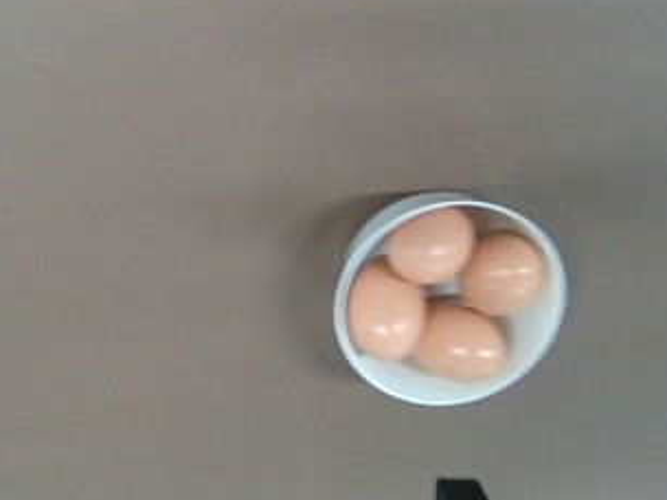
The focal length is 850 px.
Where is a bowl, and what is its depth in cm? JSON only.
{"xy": [529, 327], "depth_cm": 45.9}
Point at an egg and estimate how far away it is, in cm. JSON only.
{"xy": [382, 303], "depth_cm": 43.7}
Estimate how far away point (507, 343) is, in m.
0.464
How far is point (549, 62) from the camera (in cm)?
44.7
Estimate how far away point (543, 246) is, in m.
0.439
